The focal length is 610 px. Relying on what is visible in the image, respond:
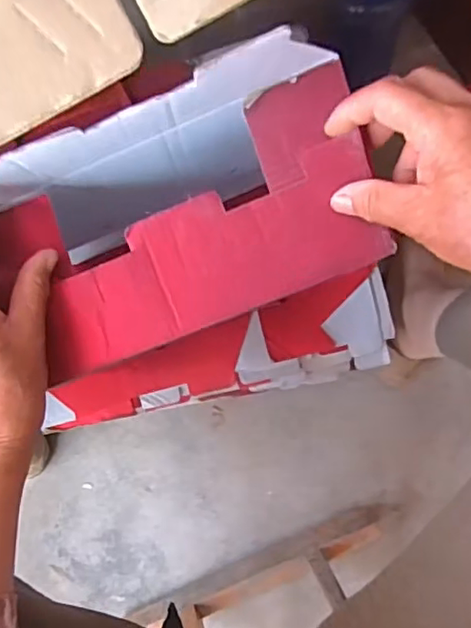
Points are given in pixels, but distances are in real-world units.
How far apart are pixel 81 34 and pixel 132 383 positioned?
0.379 meters

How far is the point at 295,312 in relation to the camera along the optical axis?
0.627 metres

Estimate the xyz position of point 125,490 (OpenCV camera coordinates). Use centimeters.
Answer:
(-13.7, 22.1, 72.2)

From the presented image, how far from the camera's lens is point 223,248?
0.387 metres

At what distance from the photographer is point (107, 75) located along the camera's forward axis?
1.047 ft

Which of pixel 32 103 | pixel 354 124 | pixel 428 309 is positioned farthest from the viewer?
pixel 428 309

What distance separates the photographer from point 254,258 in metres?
0.389

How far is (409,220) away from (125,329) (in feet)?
0.580

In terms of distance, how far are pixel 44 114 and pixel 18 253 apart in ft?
0.346

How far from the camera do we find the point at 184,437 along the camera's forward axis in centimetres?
73.0

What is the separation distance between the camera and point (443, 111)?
0.327 metres

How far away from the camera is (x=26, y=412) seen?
0.332m

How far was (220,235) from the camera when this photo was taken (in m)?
0.386

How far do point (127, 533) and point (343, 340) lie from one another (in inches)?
13.74

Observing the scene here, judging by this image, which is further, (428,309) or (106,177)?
(428,309)

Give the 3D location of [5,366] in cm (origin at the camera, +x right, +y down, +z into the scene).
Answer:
(-12.9, 2.9, 32.7)

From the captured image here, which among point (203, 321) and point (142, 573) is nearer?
point (203, 321)

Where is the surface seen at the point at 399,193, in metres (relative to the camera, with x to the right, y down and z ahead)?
(0.085, -0.061, 0.347)

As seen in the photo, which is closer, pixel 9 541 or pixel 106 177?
pixel 9 541

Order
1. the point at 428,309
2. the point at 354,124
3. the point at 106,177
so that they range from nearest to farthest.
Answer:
the point at 354,124, the point at 106,177, the point at 428,309

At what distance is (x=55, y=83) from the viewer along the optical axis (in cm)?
31.7

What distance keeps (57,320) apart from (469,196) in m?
0.243

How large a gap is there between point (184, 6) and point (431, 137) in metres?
0.137
